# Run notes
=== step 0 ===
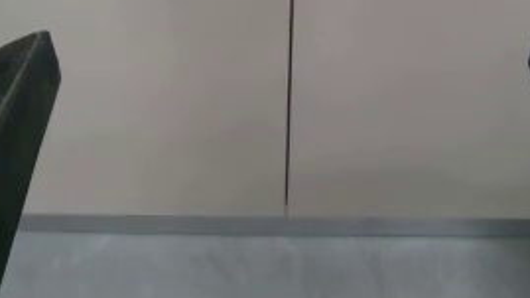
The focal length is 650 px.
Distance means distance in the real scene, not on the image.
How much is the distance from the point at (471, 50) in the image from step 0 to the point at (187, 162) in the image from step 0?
322 mm
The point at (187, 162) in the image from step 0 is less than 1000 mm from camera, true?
yep
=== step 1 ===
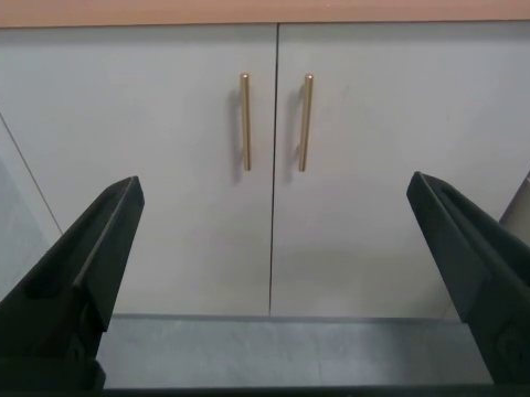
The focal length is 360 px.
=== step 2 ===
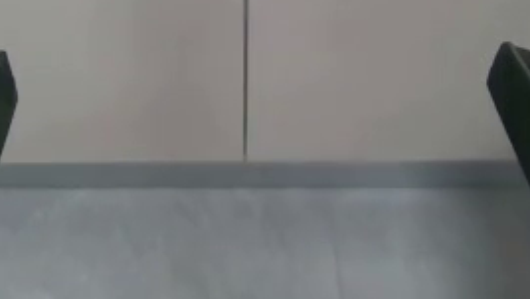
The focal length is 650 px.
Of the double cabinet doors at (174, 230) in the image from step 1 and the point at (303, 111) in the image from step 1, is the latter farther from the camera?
nope
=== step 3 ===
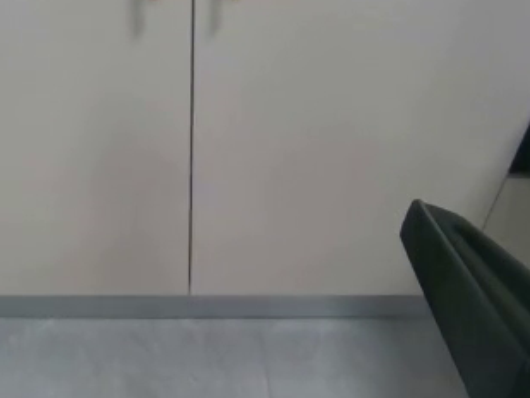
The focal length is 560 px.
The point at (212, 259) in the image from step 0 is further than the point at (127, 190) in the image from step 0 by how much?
142 mm
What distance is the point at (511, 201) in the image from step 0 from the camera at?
766 mm
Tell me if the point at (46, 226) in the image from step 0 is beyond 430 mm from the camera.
yep
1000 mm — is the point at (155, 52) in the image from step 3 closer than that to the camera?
yep
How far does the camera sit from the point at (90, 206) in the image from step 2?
960 mm
